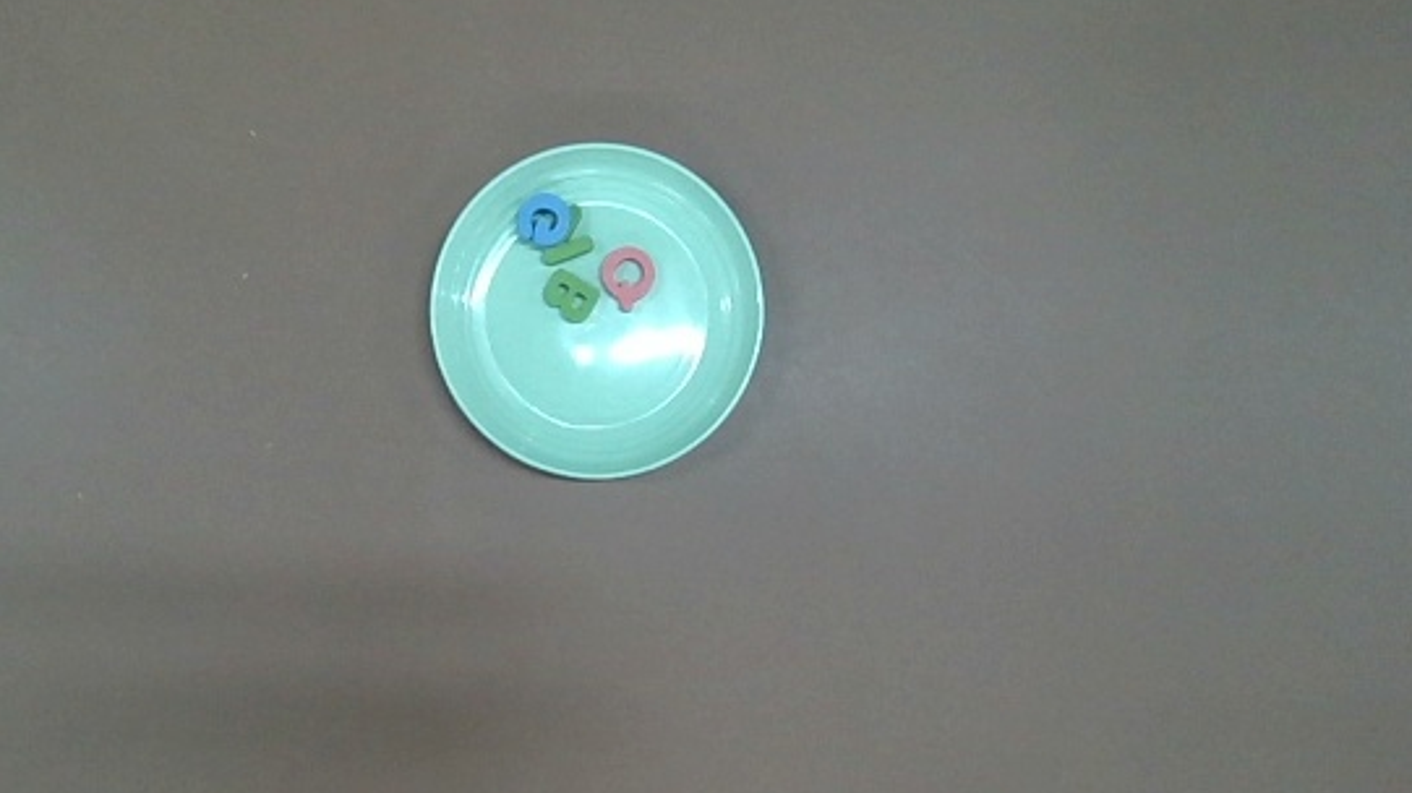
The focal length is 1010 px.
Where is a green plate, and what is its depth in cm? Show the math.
Location: (614, 395)
Edges: (597, 144), (597, 478)
Size in the image = 478 - 144 = 334 px
Real size: about 19.9 cm
Depth = focal length * real size / size in the image = 1010 * 19.9 / 334 = 60.2 cm
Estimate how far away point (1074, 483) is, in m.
0.63
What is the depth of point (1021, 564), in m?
0.63
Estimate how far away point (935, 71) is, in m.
0.61
